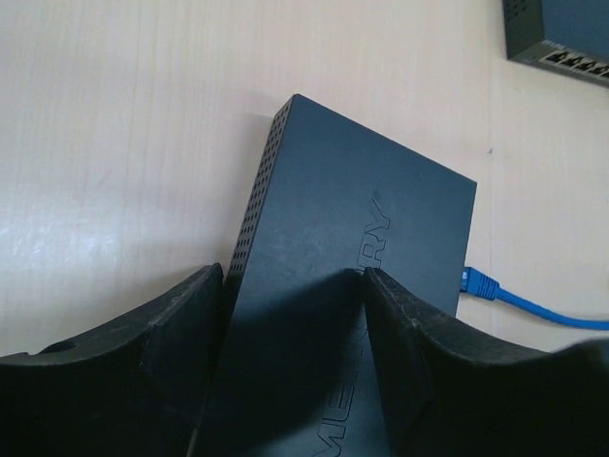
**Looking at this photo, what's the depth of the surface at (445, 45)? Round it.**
21 cm.

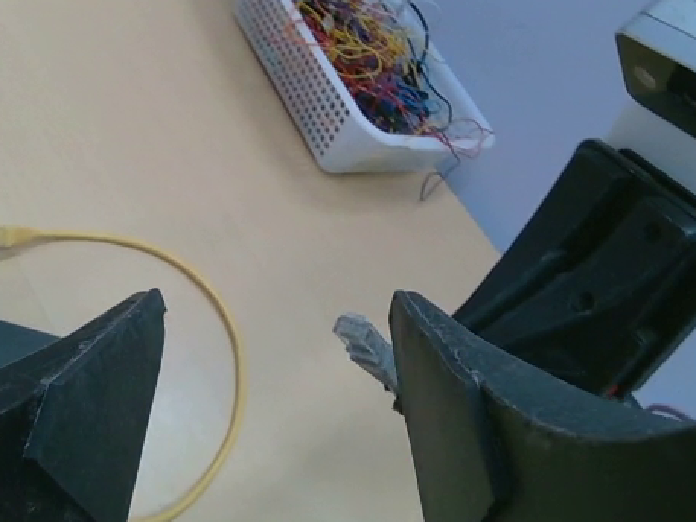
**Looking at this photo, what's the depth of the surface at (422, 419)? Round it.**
12 cm.

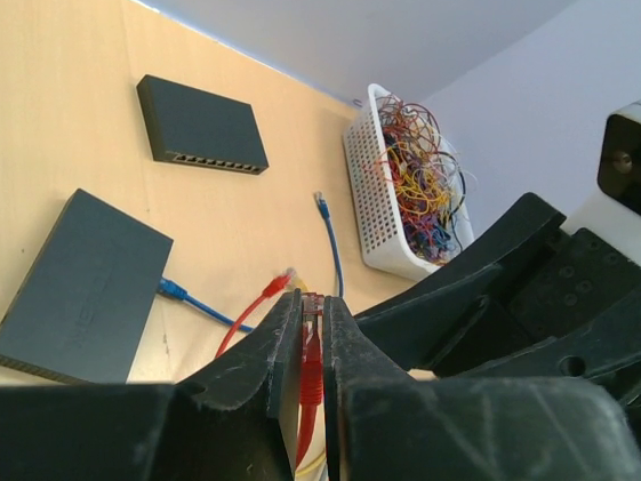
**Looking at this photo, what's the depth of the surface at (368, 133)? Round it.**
74 cm.

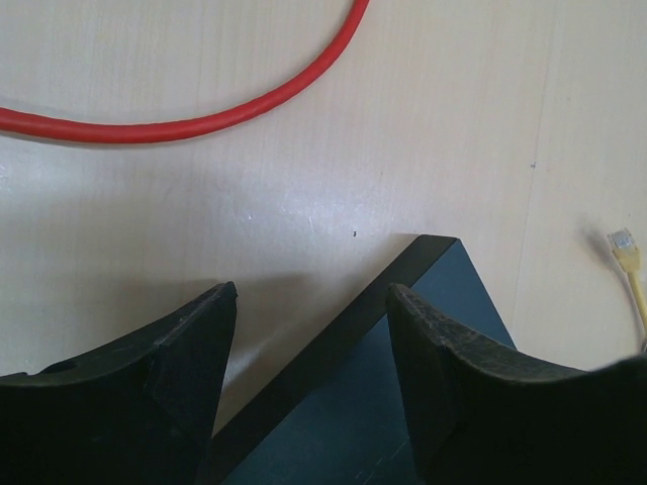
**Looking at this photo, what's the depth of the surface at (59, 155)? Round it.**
12 cm.

